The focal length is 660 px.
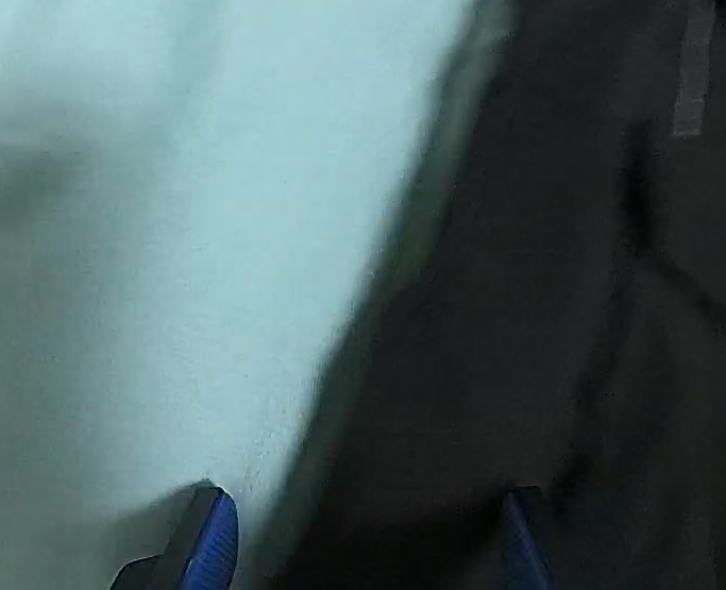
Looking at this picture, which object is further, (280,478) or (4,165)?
(280,478)

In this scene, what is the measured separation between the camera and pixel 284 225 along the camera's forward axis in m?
0.133

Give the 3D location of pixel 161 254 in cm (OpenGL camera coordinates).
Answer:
(-3.8, 0.8, -12.0)

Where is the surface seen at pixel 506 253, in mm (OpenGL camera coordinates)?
(31, 9, -143)

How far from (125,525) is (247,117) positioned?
83mm

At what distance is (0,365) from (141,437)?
0.030 m

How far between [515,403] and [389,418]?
2.7cm

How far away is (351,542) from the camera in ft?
0.425

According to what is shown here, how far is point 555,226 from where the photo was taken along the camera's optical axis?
14.5cm

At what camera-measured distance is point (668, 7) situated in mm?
175

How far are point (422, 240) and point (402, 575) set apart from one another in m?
0.074

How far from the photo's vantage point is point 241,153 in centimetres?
12.7

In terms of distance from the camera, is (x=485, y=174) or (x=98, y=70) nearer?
(x=98, y=70)

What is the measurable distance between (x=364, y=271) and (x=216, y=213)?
0.114ft

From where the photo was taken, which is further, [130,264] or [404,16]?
[404,16]

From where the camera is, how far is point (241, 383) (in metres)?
0.128

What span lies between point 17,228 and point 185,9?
5.4 cm

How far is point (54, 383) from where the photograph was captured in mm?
109

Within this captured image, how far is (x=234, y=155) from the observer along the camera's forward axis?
0.415 ft

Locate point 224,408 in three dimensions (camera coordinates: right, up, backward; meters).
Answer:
(-0.027, -0.022, -0.126)

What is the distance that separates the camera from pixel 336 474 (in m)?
0.133
